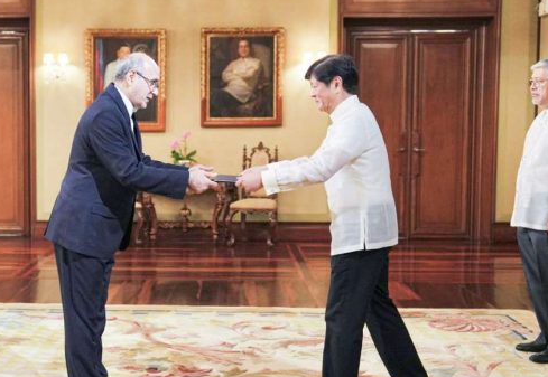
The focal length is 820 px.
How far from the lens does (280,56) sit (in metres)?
9.32

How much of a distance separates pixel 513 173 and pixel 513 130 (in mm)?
495

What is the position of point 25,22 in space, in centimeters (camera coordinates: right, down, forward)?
(-291, -194, 952)

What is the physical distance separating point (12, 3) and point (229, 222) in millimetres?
3528

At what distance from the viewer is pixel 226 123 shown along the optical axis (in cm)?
941

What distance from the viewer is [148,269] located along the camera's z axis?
7.20m

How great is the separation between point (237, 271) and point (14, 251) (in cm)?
260

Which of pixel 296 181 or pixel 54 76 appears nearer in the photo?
pixel 296 181

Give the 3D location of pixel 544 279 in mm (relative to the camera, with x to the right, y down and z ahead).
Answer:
(1397, 470, 4349)

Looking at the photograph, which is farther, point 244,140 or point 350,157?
point 244,140

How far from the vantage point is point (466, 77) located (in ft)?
31.5

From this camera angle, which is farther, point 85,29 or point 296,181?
point 85,29

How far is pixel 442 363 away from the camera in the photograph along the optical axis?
4.30m

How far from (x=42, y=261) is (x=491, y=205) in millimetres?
5025

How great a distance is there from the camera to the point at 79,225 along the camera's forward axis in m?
3.17

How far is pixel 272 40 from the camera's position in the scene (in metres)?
9.35

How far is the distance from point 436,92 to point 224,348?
232 inches

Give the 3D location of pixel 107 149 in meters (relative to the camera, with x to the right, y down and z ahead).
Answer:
(-0.64, -0.15, 3.14)

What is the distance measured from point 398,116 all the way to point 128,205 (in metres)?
6.68

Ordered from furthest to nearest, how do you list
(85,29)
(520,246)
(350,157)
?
(85,29) > (520,246) > (350,157)

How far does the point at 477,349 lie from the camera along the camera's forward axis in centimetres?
458

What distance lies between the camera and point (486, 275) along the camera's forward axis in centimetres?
717

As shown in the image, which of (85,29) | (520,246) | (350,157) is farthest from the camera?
(85,29)
